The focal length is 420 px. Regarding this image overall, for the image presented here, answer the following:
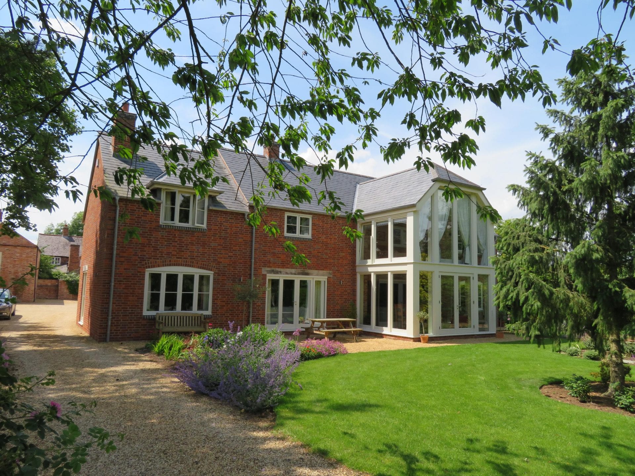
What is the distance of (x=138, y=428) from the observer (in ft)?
19.7

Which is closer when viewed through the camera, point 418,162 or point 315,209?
point 418,162

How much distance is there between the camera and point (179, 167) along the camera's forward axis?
16.3 metres

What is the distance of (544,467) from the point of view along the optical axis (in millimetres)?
5051

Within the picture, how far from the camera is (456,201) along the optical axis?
17828mm

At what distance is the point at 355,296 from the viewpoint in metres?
19.4

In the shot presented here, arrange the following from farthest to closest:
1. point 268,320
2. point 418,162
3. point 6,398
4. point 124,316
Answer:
point 268,320 > point 124,316 > point 418,162 > point 6,398

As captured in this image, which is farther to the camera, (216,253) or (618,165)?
(216,253)

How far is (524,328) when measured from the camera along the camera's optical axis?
8.92m

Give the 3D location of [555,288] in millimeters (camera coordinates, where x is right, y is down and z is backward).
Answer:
(4993, 1051, -8859)

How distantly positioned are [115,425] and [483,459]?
5.04m

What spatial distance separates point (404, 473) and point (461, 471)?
66 cm

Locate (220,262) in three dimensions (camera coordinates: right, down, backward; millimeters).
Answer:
(-3736, 948, -16250)

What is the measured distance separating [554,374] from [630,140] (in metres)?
5.65

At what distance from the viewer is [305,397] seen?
7.76 metres

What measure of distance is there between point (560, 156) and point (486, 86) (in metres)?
5.83

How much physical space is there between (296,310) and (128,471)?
43.6ft

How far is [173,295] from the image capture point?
1524 centimetres

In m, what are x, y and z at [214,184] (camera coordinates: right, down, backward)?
(-1.31, -0.68, -5.38)

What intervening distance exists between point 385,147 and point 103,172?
13705 mm

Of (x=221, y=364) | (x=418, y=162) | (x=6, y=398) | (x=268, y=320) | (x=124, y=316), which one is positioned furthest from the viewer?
(x=268, y=320)

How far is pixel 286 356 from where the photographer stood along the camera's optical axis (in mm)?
8117

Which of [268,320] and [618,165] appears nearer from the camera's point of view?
[618,165]
